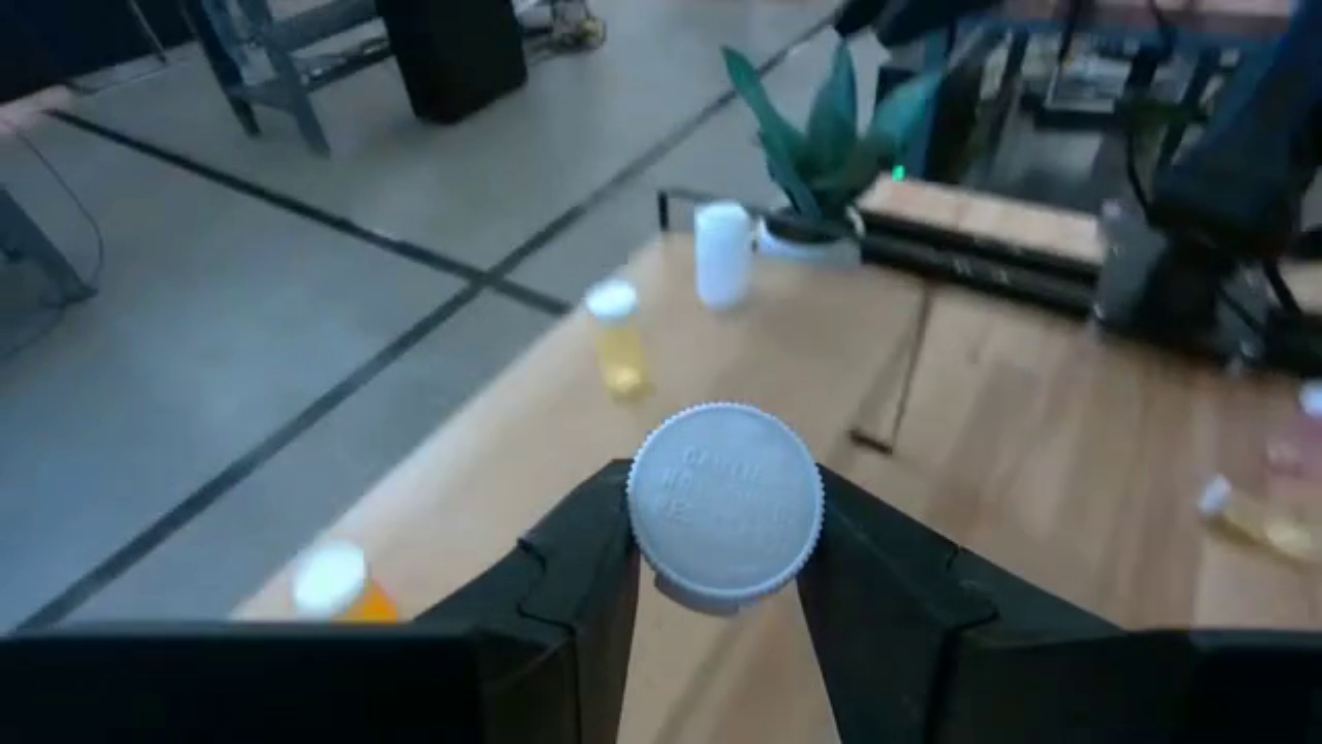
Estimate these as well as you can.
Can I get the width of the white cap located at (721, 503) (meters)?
0.026 meters or so.
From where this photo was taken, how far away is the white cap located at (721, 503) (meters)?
It's roughly 0.088 meters from the lens.
